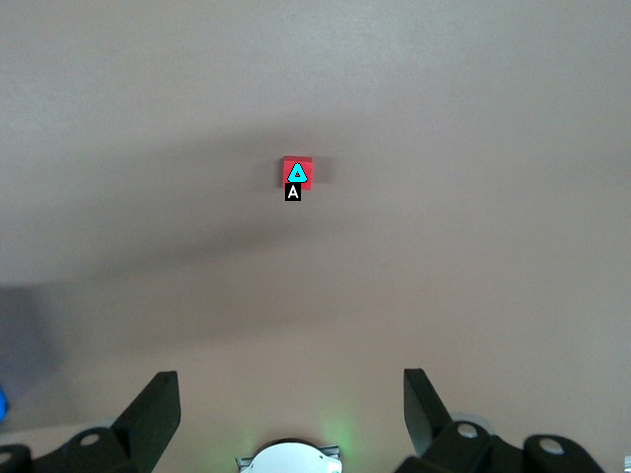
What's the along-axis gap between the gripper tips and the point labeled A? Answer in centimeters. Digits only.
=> 31.4
